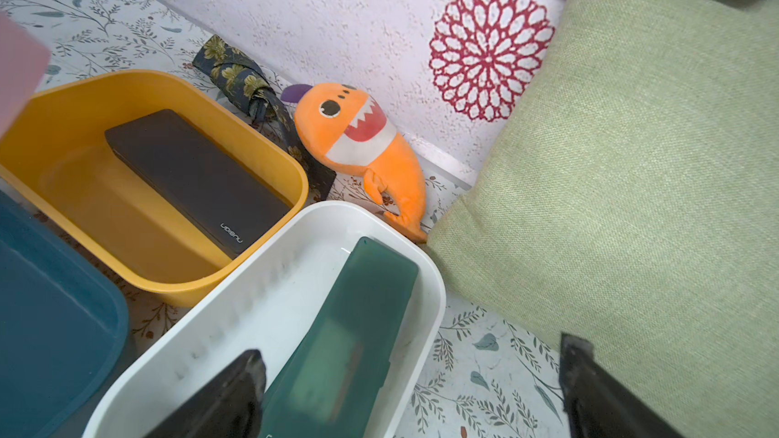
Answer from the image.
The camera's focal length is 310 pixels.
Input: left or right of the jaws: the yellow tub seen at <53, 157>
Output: left
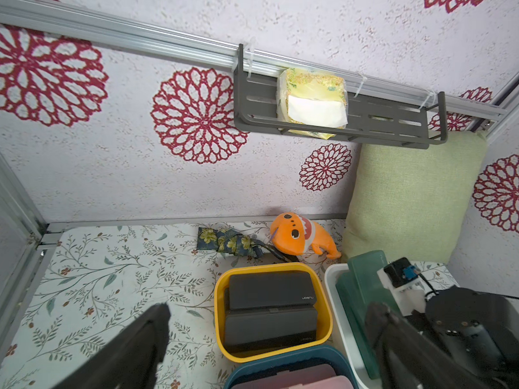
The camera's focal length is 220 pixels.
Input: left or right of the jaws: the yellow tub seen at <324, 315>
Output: right
